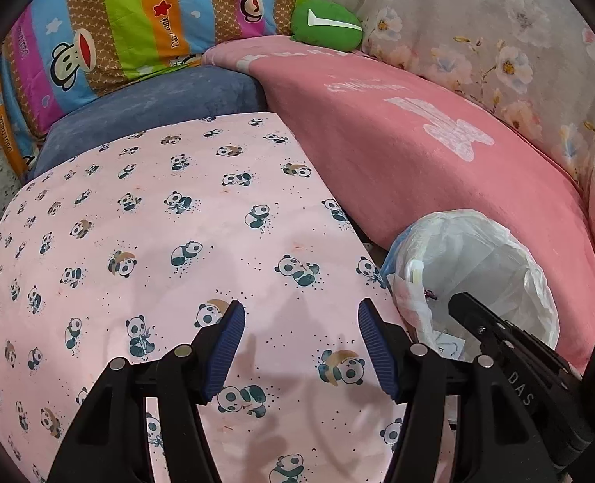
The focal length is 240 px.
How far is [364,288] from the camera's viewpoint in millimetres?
199

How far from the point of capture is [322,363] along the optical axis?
0.520ft

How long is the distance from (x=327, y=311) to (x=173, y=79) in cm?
88.0

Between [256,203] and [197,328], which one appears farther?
[256,203]

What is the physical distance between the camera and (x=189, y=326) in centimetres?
16.5

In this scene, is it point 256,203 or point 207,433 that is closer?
point 207,433

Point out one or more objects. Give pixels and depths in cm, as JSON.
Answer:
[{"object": "panda sheet", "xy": [163, 240], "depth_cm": 21.0}]

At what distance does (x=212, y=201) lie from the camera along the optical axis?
0.807 ft

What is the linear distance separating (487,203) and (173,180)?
430 mm

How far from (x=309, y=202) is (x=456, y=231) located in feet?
0.66

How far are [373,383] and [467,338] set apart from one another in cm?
29.1

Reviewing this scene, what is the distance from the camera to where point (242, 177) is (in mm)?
274

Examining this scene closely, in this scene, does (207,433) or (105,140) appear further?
(105,140)

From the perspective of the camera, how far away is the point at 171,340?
156mm

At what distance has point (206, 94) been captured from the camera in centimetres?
54.0

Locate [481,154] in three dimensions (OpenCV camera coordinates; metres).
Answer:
(0.348, -0.165, 0.334)

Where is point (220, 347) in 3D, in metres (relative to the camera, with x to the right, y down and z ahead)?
(-0.030, 0.041, 0.083)

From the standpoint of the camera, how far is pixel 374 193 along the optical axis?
0.43 meters
